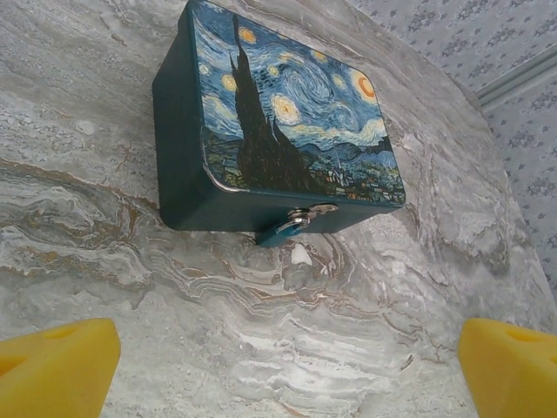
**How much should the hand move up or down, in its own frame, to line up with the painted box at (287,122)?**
2.8 centimeters up

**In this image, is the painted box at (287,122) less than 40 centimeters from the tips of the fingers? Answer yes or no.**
Yes

